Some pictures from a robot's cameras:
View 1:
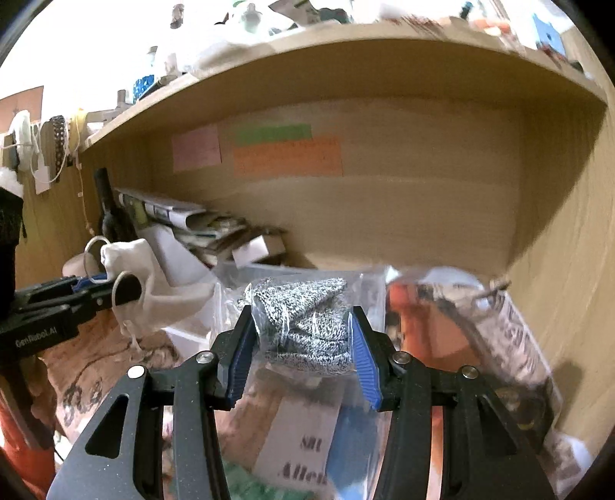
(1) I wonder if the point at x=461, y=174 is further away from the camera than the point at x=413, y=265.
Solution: No.
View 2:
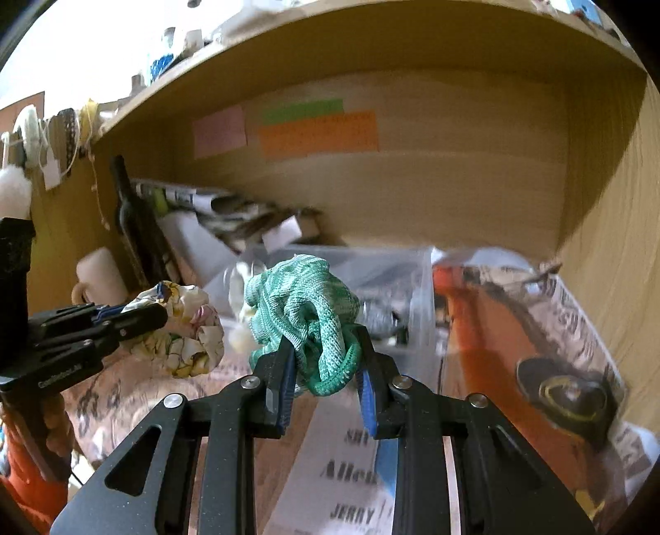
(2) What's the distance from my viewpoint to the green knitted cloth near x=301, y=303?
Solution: 11.2 cm.
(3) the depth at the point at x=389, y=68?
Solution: 26.5 cm.
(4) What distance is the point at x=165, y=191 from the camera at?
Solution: 36.5 cm.
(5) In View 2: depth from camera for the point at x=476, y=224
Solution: 34.5 cm.
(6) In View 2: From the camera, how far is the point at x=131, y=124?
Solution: 28.2 cm.
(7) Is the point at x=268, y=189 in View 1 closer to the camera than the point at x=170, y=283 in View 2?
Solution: No.
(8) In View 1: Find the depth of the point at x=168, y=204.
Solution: 36.9 cm.
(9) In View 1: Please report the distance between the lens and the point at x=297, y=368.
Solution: 10.6 cm.
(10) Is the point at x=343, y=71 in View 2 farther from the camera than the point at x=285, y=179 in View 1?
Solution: No.
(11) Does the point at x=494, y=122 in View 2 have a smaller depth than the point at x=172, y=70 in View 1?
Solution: No.
